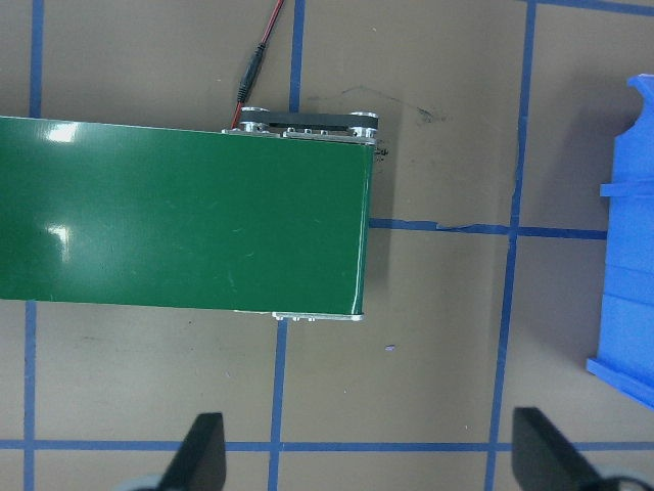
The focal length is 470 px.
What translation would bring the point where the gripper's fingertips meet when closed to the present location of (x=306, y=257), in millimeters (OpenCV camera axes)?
(-34, -47, 251)

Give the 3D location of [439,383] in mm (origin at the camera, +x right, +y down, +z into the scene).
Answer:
(115, 151, 508)

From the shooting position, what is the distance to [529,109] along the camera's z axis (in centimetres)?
49.2

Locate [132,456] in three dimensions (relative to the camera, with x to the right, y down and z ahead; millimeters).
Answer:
(-206, 219, 482)

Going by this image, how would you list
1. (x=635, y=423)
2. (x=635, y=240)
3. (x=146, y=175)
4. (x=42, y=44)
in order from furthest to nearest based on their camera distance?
(x=635, y=423), (x=635, y=240), (x=42, y=44), (x=146, y=175)

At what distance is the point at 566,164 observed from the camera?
0.501 meters

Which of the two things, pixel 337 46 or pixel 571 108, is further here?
pixel 571 108

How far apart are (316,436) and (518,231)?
305 millimetres

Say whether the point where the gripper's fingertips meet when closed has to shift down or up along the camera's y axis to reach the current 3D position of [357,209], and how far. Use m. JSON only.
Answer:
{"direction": "up", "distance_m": 0.089}

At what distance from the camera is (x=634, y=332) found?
469 millimetres

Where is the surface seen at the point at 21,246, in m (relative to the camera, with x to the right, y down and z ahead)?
(-0.256, 0.003, 0.387)

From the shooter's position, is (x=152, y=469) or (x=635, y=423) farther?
(x=635, y=423)

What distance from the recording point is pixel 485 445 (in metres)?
0.520

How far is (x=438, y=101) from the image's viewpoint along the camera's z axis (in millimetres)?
482

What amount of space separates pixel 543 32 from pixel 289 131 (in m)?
0.294

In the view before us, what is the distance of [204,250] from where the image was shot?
40.1cm

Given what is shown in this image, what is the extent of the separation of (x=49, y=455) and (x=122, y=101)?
1.183 ft

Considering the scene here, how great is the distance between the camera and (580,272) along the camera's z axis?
0.514 metres

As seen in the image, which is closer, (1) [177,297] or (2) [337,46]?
(1) [177,297]

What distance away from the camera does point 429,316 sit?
1.643ft

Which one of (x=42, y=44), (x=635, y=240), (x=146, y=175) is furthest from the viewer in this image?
(x=635, y=240)

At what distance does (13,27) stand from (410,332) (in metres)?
0.485

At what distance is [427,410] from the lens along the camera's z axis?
0.510 m

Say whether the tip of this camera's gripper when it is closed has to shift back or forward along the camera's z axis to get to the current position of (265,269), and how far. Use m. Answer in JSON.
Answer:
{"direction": "forward", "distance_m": 0.248}

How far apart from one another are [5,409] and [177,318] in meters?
0.191

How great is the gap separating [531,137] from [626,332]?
22.2 cm

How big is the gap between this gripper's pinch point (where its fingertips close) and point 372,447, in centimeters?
38.4
